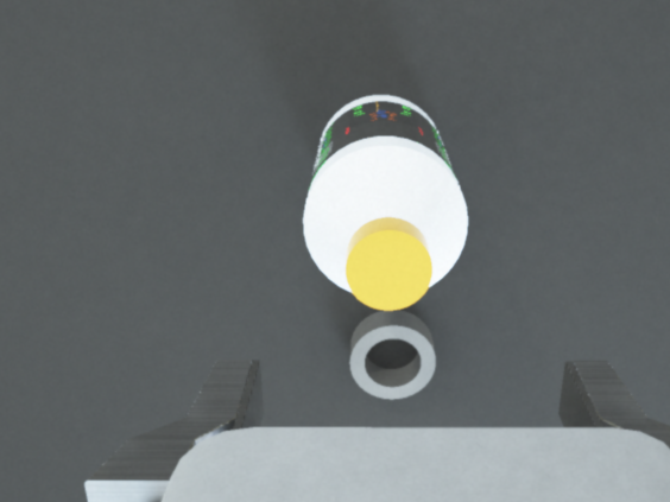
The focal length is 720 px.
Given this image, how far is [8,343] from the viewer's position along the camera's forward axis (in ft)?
1.403

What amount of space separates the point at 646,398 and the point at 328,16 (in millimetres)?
292

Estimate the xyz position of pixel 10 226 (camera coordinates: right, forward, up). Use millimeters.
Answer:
(-173, 399, 13)

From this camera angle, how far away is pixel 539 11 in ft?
1.127

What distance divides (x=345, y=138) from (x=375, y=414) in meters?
0.203

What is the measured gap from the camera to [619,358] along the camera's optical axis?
41.7 cm

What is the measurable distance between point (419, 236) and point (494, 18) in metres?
0.156

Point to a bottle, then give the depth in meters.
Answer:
(384,203), 0.257 meters

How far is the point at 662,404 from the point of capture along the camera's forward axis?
42.9 cm

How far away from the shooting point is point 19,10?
1.164 feet

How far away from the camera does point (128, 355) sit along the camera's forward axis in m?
0.428

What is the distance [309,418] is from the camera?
44.1cm

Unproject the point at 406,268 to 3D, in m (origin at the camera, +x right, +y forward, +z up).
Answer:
(0.025, 0.244, -0.006)

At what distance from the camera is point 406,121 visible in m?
0.315

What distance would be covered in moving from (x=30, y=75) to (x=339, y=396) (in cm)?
24.1
